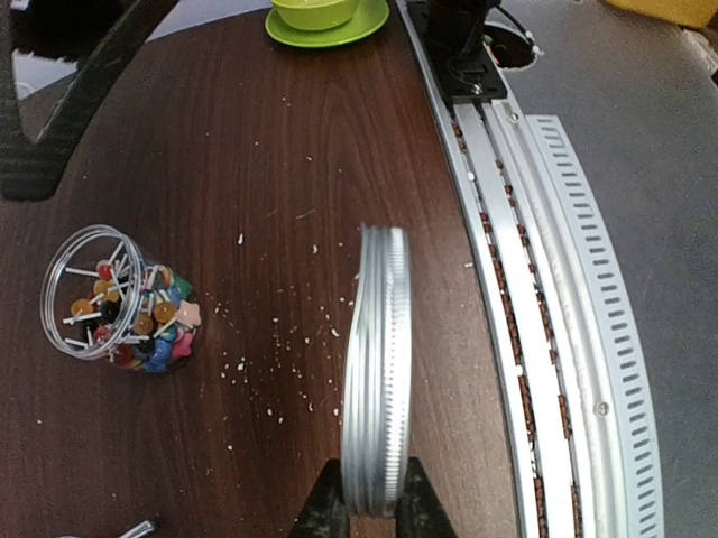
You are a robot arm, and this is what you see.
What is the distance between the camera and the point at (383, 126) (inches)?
About 13.1 inches.
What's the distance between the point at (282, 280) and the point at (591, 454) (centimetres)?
Around 27.5 centimetres, point to point.
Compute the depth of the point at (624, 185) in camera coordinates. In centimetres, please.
30.6 centimetres or so.
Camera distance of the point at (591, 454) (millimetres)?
Maybe 231 millimetres.
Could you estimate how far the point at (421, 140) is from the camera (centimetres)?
32.7 centimetres.
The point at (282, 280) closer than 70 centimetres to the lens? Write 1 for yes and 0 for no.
1
